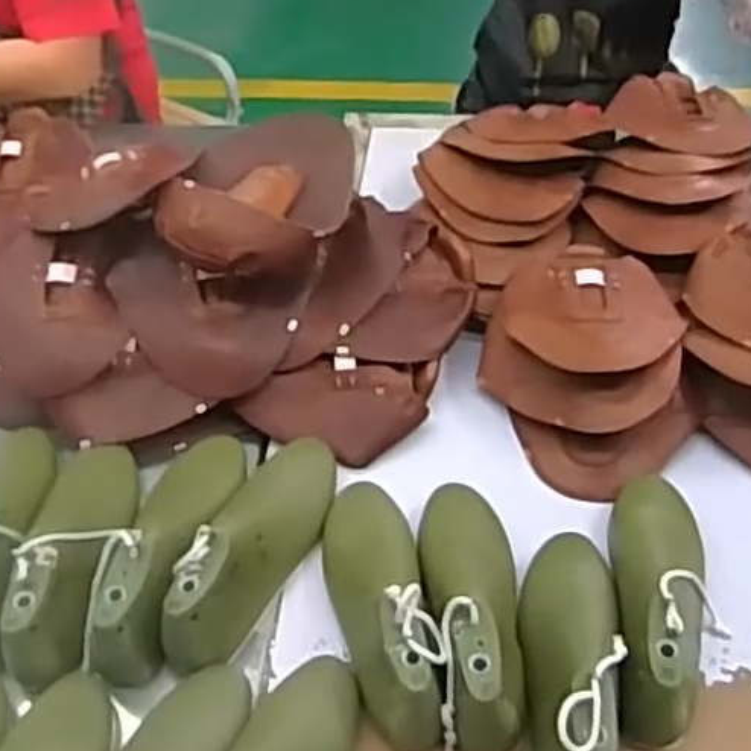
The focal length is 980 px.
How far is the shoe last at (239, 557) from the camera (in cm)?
88.3
